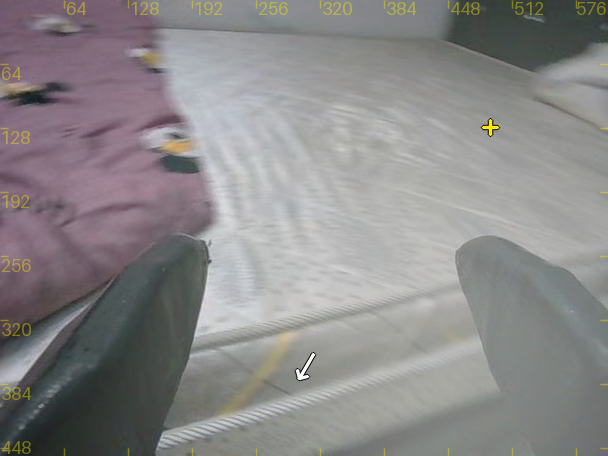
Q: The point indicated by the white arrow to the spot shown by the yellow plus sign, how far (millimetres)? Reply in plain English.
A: It's about 707 mm.
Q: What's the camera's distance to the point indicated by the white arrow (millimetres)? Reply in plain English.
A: Looks like 341 mm.
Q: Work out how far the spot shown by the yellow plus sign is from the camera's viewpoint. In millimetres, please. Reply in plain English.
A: The depth is 819 mm.
